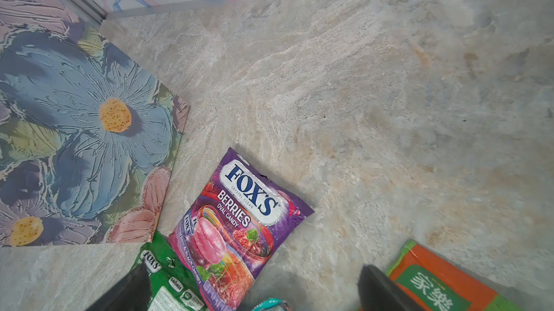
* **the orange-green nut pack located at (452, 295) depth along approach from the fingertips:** 5.2 cm
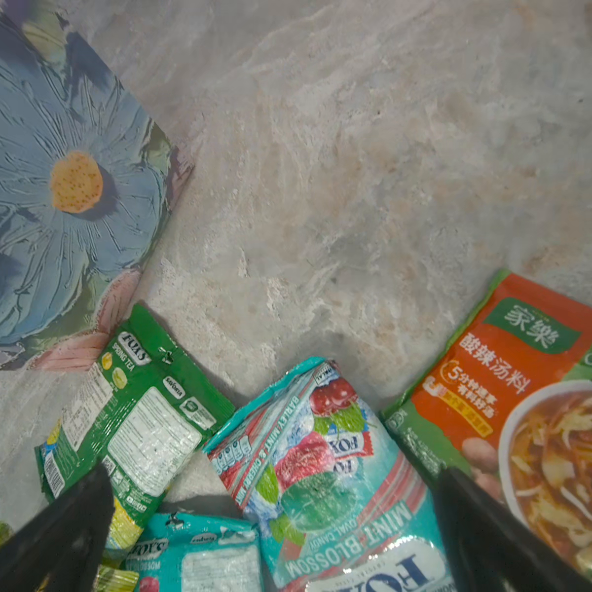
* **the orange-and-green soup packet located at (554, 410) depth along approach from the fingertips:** 8.3 cm
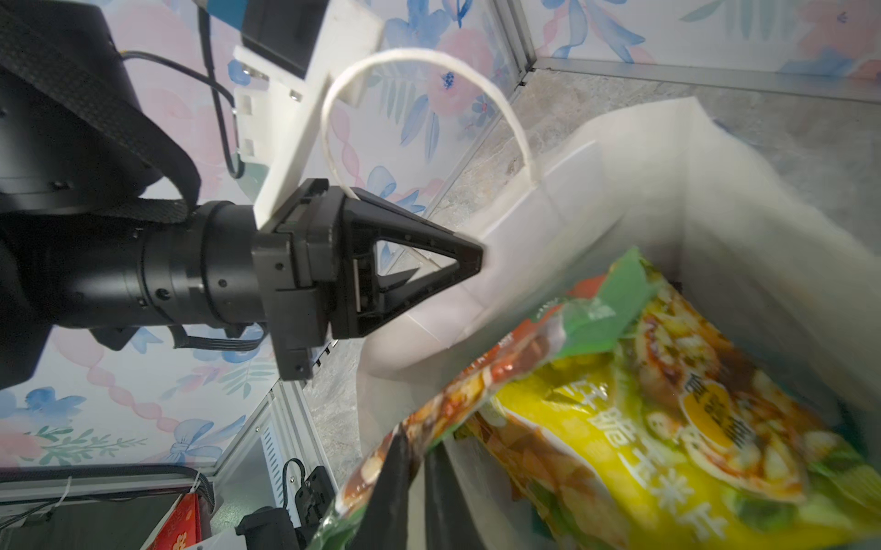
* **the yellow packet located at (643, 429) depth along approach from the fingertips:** 2.9 cm
